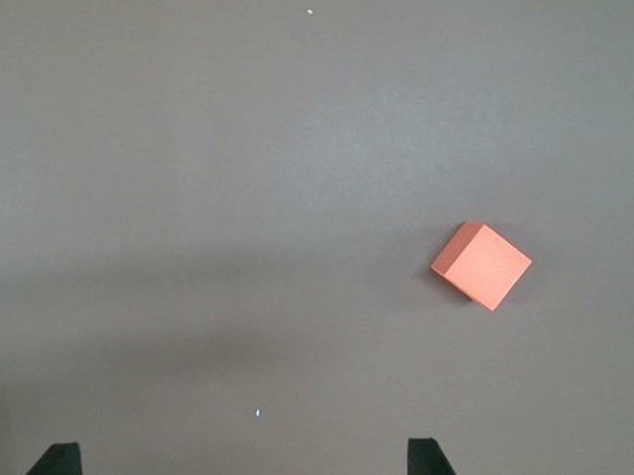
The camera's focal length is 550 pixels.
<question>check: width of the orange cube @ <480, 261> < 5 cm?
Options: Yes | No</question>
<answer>No</answer>
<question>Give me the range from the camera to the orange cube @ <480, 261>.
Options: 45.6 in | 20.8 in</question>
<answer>20.8 in</answer>
